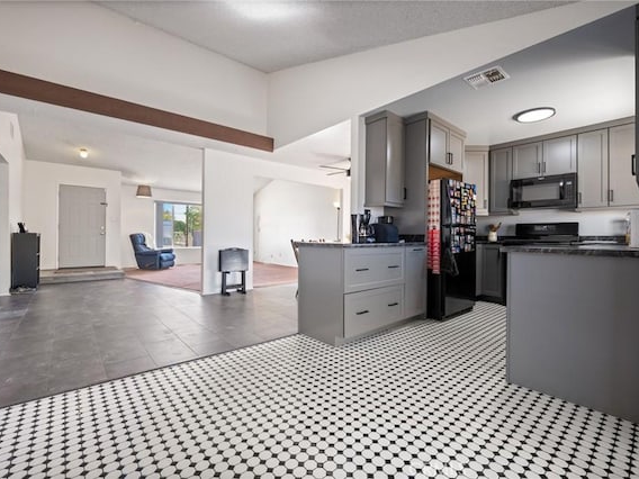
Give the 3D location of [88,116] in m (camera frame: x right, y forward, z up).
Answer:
(-2.74, 3.67, 1.47)

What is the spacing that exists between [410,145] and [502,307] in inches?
103

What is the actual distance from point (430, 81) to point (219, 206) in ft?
12.4

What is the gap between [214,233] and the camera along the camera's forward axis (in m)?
5.21

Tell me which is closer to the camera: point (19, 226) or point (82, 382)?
point (82, 382)

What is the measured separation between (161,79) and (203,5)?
4.08 feet

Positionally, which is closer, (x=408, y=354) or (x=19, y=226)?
(x=408, y=354)

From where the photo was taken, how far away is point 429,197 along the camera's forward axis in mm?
3546

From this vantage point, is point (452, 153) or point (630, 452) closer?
point (630, 452)

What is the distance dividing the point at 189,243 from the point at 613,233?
10.9 meters

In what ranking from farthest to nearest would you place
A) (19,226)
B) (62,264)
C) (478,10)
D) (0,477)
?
(62,264) > (19,226) > (478,10) > (0,477)

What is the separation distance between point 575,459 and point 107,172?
952 cm

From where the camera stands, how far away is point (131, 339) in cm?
292

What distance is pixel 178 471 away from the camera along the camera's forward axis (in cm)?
127

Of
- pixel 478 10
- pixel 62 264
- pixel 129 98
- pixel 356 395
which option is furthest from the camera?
pixel 62 264

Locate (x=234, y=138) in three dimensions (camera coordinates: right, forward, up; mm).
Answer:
(-1321, 4773, 1573)

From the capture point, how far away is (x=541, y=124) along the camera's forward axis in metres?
3.88

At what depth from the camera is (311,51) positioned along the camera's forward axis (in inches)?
156

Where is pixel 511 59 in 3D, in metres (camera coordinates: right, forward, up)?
(1.55, 2.43, 1.46)

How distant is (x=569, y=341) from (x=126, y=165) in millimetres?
8477

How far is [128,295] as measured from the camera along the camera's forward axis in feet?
16.6

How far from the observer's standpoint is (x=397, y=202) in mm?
3592

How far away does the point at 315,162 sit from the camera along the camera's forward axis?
19.8 feet
